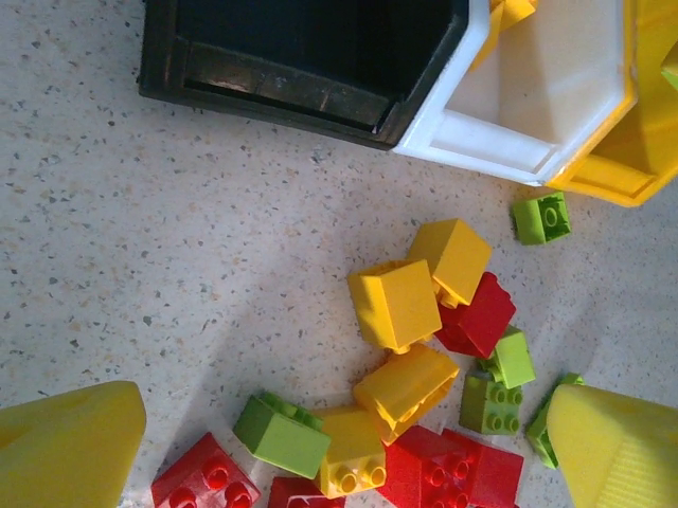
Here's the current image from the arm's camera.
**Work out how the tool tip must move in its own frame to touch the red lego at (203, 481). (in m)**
left 0.057 m; down 0.086 m; forward 0.038 m

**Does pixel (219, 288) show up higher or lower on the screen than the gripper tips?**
higher

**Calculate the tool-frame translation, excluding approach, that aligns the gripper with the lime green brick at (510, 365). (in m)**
right 0.098 m; down 0.098 m

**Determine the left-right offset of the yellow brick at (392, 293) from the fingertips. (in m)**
right 0.023 m

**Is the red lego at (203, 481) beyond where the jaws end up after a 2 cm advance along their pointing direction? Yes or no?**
yes

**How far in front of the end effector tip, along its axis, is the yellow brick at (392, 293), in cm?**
about 10.5 cm

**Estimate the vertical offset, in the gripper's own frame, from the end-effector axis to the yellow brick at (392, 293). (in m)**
down 0.037 m

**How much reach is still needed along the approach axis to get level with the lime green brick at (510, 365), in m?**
about 0.122 m

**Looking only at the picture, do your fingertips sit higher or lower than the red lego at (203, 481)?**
higher

